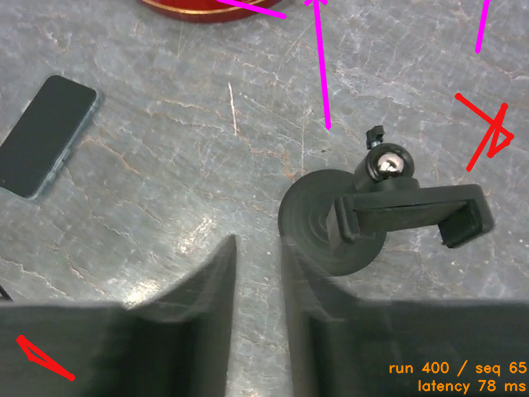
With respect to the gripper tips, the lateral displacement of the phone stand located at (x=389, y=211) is 6 cm to the right.
